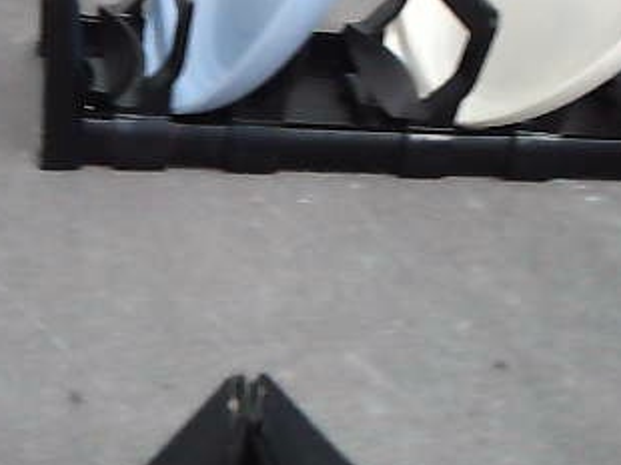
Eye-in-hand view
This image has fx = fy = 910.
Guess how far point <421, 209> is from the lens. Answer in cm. 40 cm
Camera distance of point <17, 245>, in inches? 13 in
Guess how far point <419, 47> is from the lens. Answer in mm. 491 mm
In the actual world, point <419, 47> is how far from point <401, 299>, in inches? 8 in
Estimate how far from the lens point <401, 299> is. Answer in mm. 346 mm
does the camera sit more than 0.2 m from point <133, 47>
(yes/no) yes
